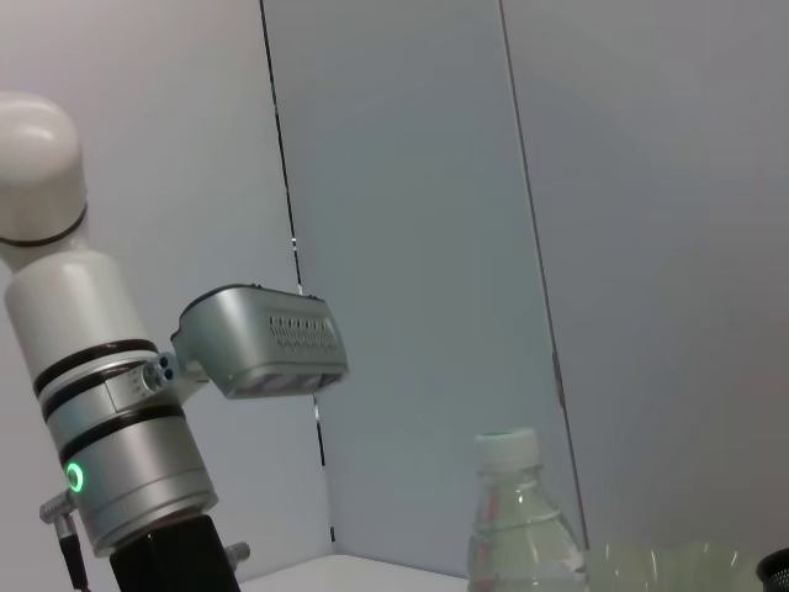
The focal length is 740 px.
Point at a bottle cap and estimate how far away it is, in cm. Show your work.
Pixel: (513, 449)
Edges: (481, 454), (538, 446)
Size in the image = sqrt((538 - 481)^2 + (454 - 446)^2) = 58 px
True size ≈ 2.9 cm
Distance = focal length * true size / size in the image = 740 * 2.9 / 58 = 37.0 cm
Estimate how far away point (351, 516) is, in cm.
91.6
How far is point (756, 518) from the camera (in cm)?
52.5
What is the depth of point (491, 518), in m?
0.368
